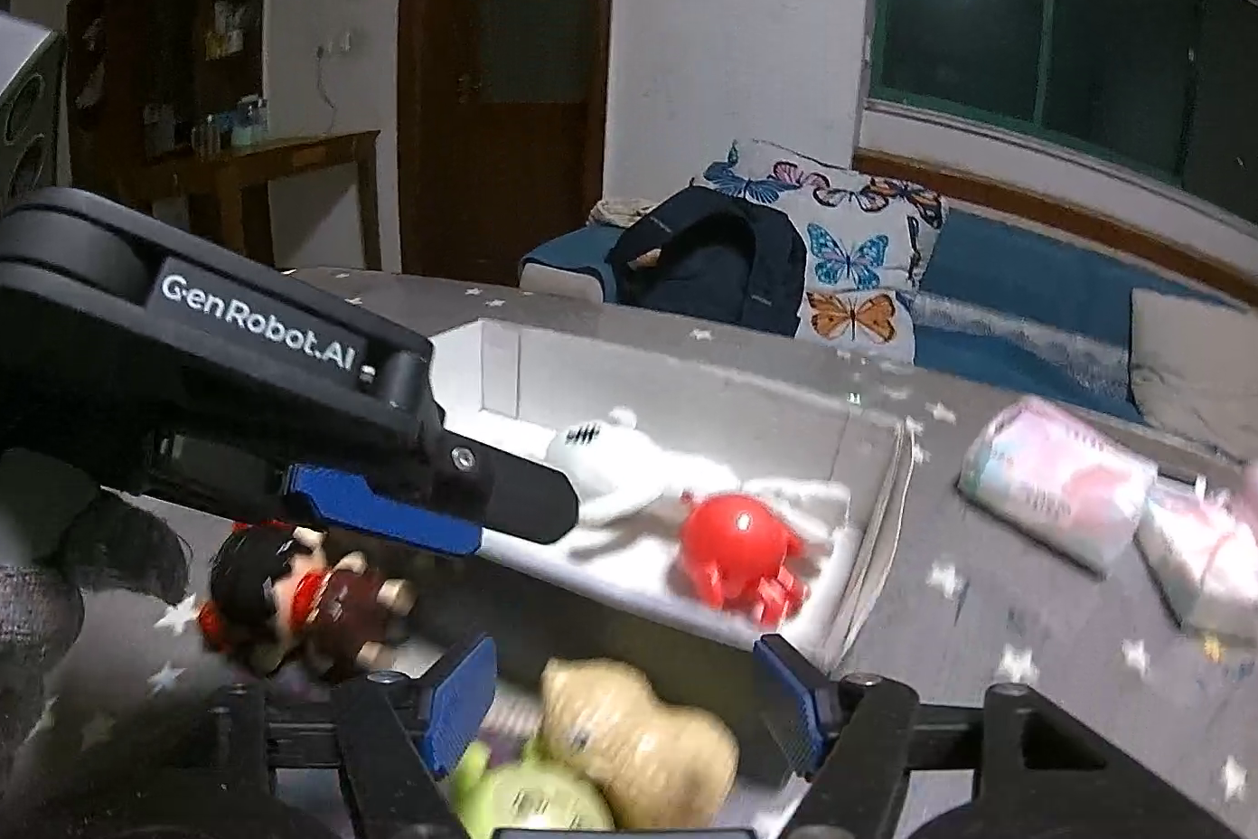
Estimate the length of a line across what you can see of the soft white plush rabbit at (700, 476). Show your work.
True size ≈ 15.5 cm
Edge pixels: (544, 461), (847, 491)
Size in the image = √((847 − 544)² + (491 − 461)²) = 304 px
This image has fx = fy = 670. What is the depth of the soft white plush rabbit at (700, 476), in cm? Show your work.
Distance = focal length × true size ÷ size in the image = 670 × 15.5 ÷ 304 = 34.2 cm
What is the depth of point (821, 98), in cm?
169.9
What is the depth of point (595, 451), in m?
0.335
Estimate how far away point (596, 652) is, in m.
0.232
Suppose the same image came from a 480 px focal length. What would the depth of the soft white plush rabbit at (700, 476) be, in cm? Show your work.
Distance = focal length × true size ÷ size in the image = 480 × 15.5 ÷ 304 = 24.5 cm
